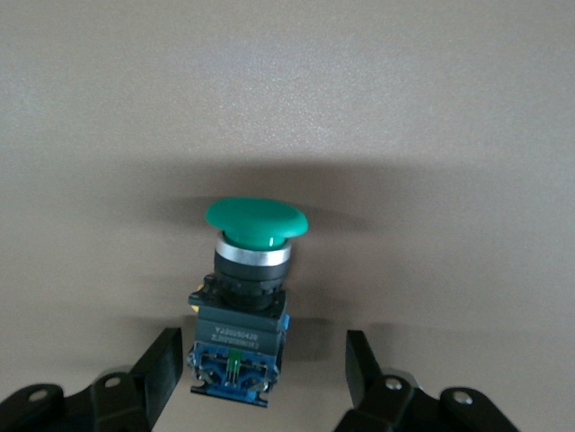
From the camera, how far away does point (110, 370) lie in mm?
167

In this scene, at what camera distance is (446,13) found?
0.133m

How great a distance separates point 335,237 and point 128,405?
0.097 meters

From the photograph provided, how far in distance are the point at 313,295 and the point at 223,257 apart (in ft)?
0.164

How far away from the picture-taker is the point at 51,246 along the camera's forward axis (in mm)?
162

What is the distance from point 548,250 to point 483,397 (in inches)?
3.20

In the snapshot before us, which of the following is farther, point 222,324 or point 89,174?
point 89,174

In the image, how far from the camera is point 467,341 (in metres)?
0.158

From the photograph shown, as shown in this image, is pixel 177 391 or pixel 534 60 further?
pixel 177 391

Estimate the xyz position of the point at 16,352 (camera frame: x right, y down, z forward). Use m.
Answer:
(-0.138, 0.068, 0.174)

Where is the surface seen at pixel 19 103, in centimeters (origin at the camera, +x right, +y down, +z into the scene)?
(-11.8, -5.0, 15.0)

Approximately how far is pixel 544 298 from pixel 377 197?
0.087 m

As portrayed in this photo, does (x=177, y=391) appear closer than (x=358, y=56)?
No

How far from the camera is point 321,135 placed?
0.476ft

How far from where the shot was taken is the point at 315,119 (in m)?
0.144

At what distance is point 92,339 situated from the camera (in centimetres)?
17.0

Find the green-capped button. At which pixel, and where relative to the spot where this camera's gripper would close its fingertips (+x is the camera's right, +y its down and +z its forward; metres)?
(247, 297), offset (-0.005, -0.029, -0.031)

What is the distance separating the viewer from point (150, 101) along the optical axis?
147 mm
